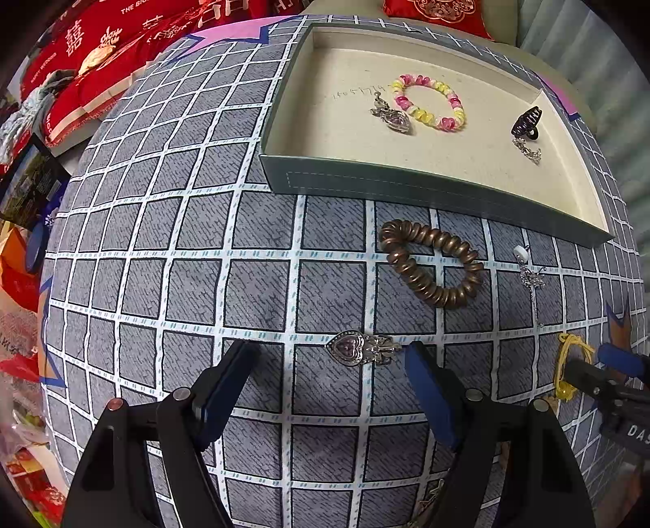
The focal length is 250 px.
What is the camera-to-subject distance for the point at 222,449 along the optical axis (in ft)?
0.347

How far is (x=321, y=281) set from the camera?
0.417ft

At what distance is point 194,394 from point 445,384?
0.292ft

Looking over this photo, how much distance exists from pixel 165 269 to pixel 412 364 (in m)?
0.144

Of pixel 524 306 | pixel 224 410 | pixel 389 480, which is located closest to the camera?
pixel 224 410

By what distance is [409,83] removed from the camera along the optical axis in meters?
0.163

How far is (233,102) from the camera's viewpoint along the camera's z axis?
6.32 inches

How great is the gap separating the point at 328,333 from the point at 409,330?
0.137 feet

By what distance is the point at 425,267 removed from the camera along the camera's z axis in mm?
130

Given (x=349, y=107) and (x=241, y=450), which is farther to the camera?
(x=349, y=107)

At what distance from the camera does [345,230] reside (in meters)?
0.134

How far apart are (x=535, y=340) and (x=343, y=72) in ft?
0.856

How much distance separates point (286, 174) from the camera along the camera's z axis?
0.119 meters

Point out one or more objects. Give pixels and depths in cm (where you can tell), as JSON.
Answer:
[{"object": "brown coiled hair tie", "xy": [433, 262]}, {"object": "pink stone", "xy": [362, 348], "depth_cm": 12.0}, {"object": "grey grid-patterned cloth", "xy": [252, 293], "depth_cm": 12.5}, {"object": "pink-and-yellow bead bracelet", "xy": [431, 102]}, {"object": "silver butterfly chain earring", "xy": [530, 280]}]

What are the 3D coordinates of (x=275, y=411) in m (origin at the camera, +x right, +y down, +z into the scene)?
(-0.027, 0.067, 0.112)

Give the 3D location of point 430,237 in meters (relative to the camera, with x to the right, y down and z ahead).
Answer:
(0.054, -0.021, 0.124)

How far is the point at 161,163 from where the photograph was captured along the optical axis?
147mm

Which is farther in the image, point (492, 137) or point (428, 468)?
point (492, 137)
